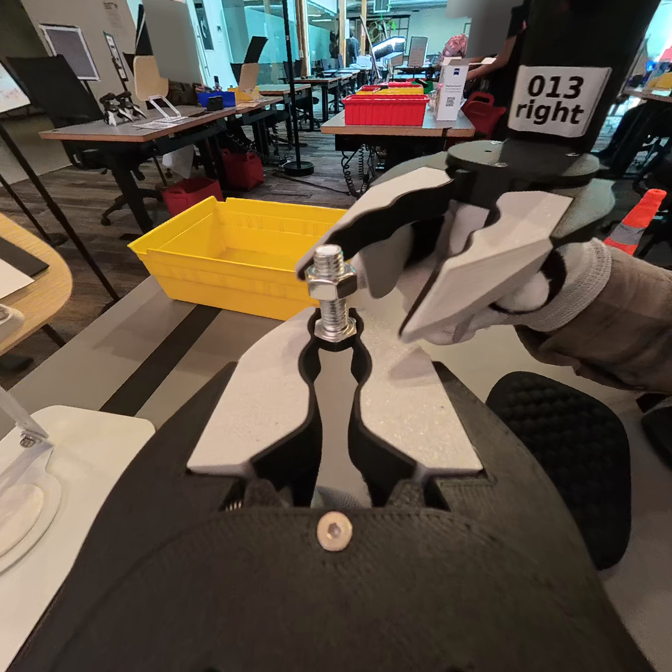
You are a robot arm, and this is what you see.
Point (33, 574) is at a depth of 22.6 centimetres.
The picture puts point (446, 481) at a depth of 6.0 centimetres.
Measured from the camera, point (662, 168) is 181.5 centimetres away.
